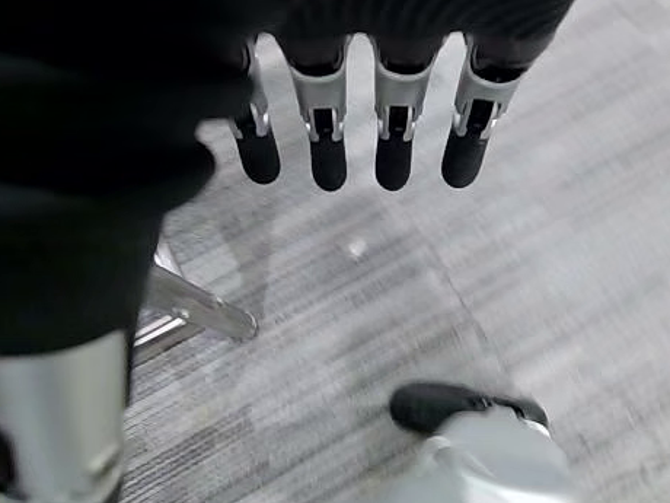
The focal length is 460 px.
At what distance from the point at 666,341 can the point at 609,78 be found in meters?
0.37

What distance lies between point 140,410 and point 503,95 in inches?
22.85

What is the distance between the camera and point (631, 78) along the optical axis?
2.078 ft

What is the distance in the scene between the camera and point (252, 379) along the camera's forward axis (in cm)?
57.8

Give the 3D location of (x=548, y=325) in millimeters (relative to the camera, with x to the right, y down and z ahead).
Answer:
(275, 96, 576)

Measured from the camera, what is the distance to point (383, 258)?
0.60 metres

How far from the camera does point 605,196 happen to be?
603 millimetres

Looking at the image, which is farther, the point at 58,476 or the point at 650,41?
the point at 650,41

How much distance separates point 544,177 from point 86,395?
64.5 cm

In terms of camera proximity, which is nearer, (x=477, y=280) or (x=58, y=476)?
(x=58, y=476)

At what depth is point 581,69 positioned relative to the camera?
2.106ft

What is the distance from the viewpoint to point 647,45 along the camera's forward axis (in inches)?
25.26

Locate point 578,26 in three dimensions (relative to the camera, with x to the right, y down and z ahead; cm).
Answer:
(35.1, -32.2, 65.5)

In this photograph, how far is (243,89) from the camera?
0.213 ft

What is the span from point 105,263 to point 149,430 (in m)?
0.59

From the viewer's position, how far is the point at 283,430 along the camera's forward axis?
22.19 inches

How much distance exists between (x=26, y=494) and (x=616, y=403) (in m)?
0.65

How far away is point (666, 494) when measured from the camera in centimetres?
53.5

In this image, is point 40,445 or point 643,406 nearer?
point 40,445

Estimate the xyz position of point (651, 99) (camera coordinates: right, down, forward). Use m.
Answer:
(0.439, -0.210, 0.624)

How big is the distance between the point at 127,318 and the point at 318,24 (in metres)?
0.06
